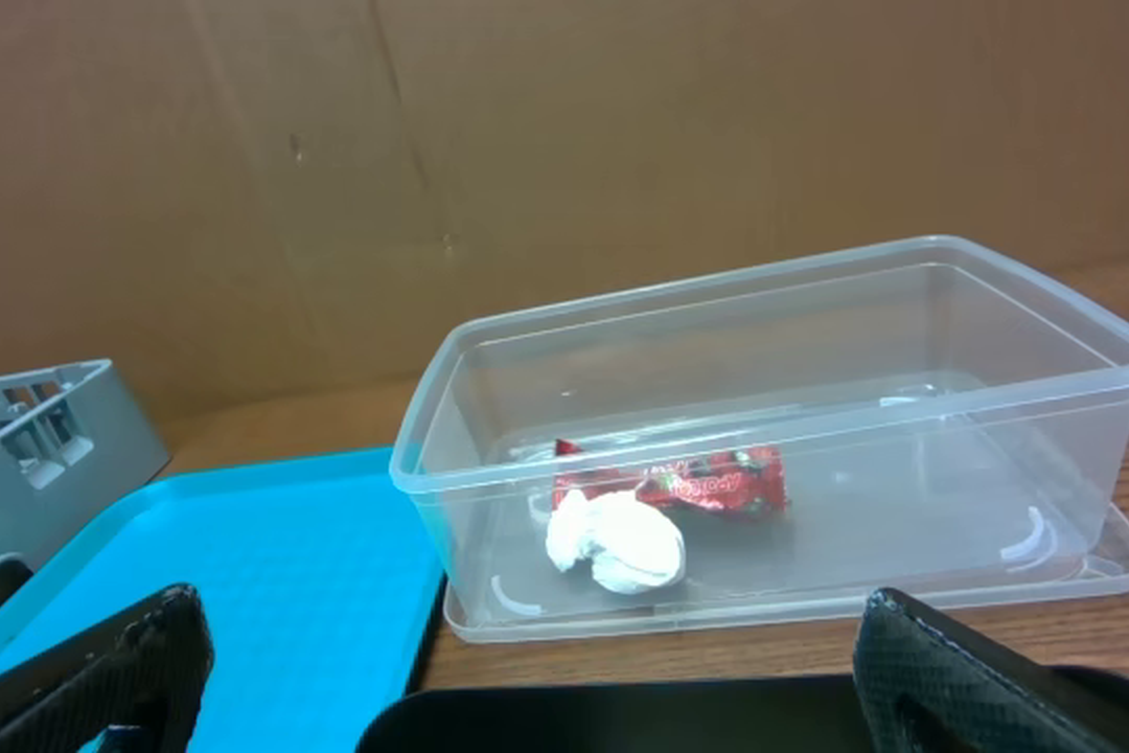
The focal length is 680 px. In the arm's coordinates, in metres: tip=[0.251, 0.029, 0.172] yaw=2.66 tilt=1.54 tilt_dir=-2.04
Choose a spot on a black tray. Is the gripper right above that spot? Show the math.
Black tray: pixel (661, 720)
Where the gripper would land: below the picture
Offset right in the picture ≈ 0.012 m
Offset up in the picture ≈ 0.098 m
Picture right, in the arm's axes = (cos(yaw), sin(yaw)) = (cos(2.66), sin(2.66)) = (-0.886, 0.463)
Picture up, in the arm's axes = (-sin(yaw), cos(yaw)) = (-0.463, -0.886)
Move = offset right * picture right + offset up * picture up = 0.012 * (-0.886, 0.463) + 0.098 * (-0.463, -0.886) = (-0.056, -0.081) m
Goal = tip + move = (0.251, 0.029) + (-0.056, -0.081) = (0.195, -0.052) m
Distance to move = sqrt((-0.056)^2 + (-0.081)^2) = 0.098 m
Lined up (within 0.02 m)? 0.098 >= 0.02, so no
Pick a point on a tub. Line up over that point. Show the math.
Tub: pixel (1038, 358)
Where the gripper would land: below the picture
Offset right in the picture ≈ 0.224 m
Offset up in the picture ≈ 0.230 m
Picture right, in the arm's axes = (cos(yaw), sin(yaw)) = (cos(2.66), sin(2.66)) = (-0.886, 0.463)
Picture up, in the arm's axes = (-sin(yaw), cos(yaw)) = (-0.463, -0.886)
Move = offset right * picture right + offset up * picture up = 0.224 * (-0.886, 0.463) + 0.230 * (-0.463, -0.886) = (-0.305, -0.100) m
Goal = tip + move = (0.251, 0.029) + (-0.305, -0.100) = (-0.054, -0.071) m
Distance to move = sqrt((-0.305)^2 + (-0.100)^2) = 0.321 m
Lined up to begin with (within 0.02 m)? 0.321 >= 0.02, so no
